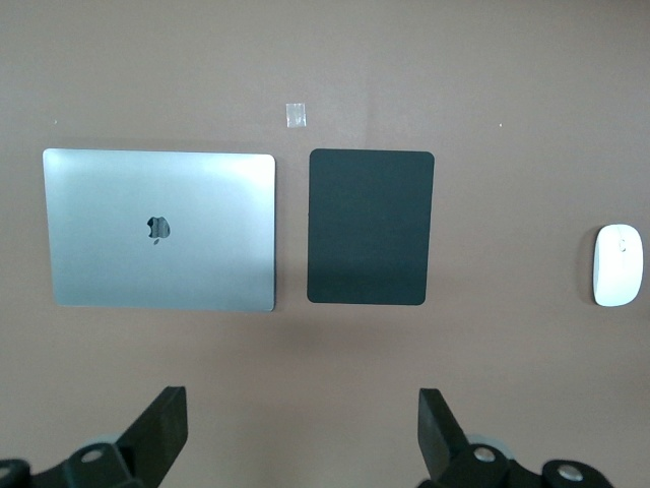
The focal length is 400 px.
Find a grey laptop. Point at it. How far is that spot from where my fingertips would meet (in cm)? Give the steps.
Where the fingertips would meet: pixel (303, 397), depth ≈ 16.4 cm
Grey laptop: pixel (156, 229), depth ≈ 52.3 cm
Ahead = object depth − fingertip depth = 52.3 − 16.4 = 35.9 cm
Right of the fingertips ≈ -21.8 cm
Down from the fingertips ≈ -8.8 cm
Distance = √(ahead² + right² + down²) = √(35.9² + (-21.8)² + (-8.8)²) = 42.9 cm
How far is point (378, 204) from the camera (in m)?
0.525
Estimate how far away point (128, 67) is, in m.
0.499
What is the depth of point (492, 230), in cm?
53.1
